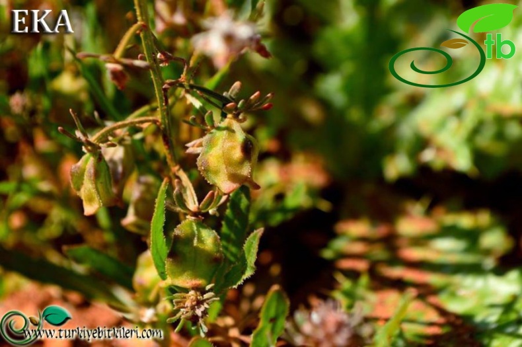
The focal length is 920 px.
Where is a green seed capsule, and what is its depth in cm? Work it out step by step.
Position in the image: (228, 156)
Opposite edges: (226, 118), (230, 192)
Size in pixels = √((230 - 226)² + (192 - 118)²) = 74 px
Physical size ≈ 1.2 cm
Distance from the camera = focal length · physical size / size in pixels = 920 · 1.2 / 74 = 14.9 cm
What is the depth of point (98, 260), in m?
0.18
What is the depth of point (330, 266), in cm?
22.0
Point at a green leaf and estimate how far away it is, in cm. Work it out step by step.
Position in the image: (158, 231)
Opposite edges: (160, 276), (165, 178)
Size in pixels = √((165 - 160)² + (276 - 178)²) = 98 px
Physical size ≈ 1.7 cm
Distance from the camera = focal length · physical size / size in pixels = 920 · 1.7 / 98 = 16.0 cm
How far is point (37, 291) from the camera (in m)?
0.21
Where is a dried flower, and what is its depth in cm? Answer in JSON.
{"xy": [228, 39], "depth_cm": 13.1}
